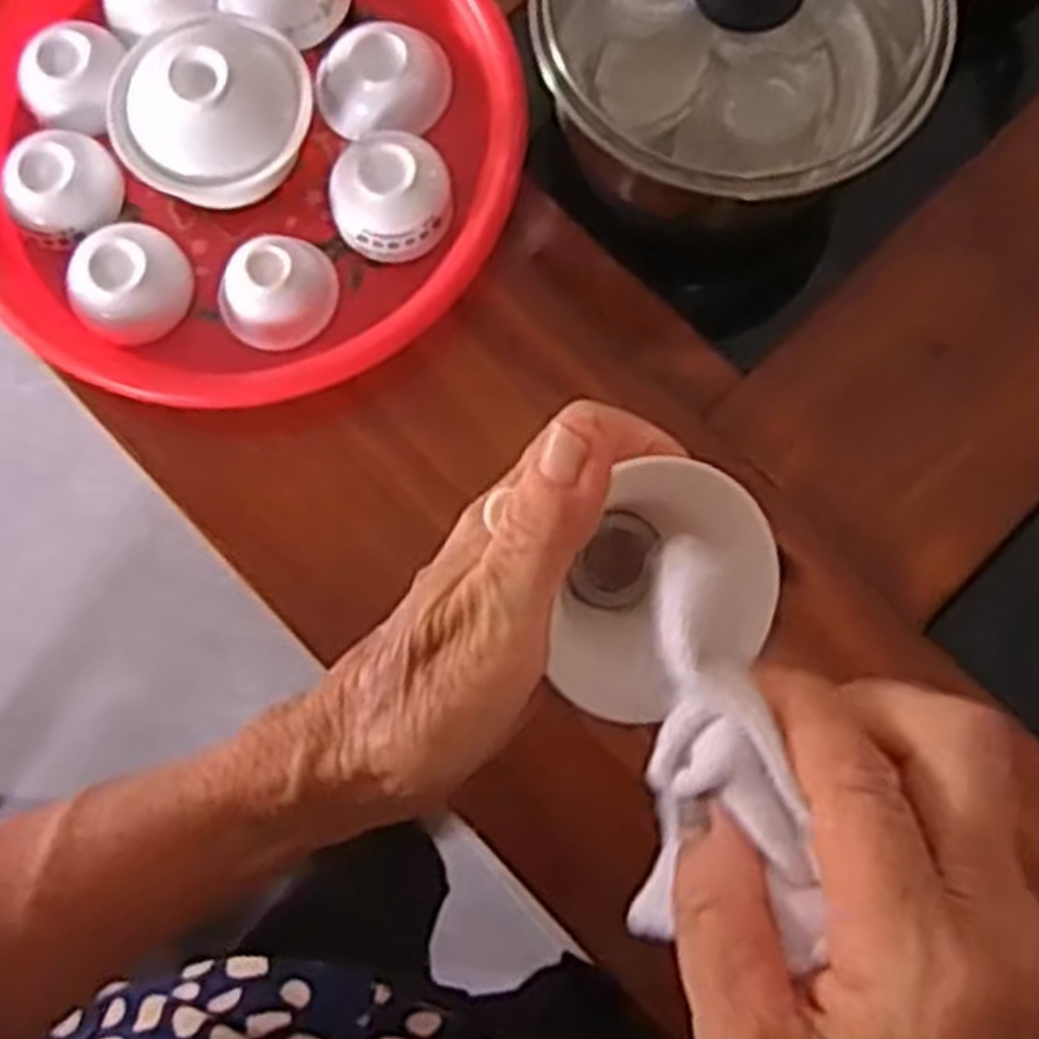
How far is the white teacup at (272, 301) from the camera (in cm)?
53.1
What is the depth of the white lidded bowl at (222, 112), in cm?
53.0
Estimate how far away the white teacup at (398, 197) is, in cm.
53.7
